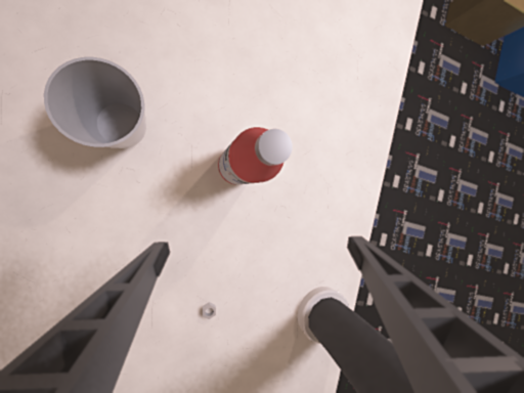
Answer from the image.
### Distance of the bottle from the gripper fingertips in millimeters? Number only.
144

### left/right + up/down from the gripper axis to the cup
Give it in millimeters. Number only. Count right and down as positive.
[-201, -29]

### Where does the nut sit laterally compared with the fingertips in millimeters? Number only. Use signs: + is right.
-73

